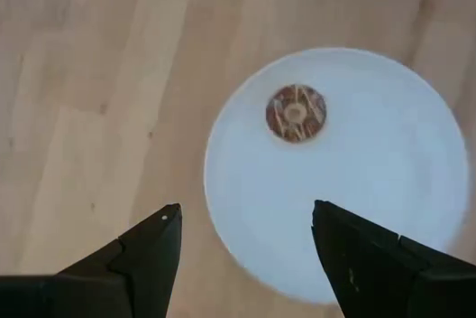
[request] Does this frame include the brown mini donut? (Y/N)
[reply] Y
